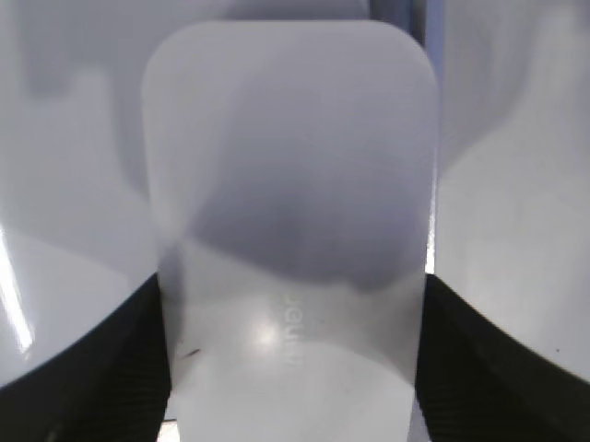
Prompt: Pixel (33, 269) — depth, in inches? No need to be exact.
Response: around 6 inches

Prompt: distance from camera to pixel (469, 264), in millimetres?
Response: around 160 millimetres

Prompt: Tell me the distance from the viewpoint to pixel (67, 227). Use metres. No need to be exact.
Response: around 0.14 metres

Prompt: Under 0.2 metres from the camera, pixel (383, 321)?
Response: yes

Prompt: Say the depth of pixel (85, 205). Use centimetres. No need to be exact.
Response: around 14 centimetres

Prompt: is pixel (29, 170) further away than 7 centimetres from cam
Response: yes

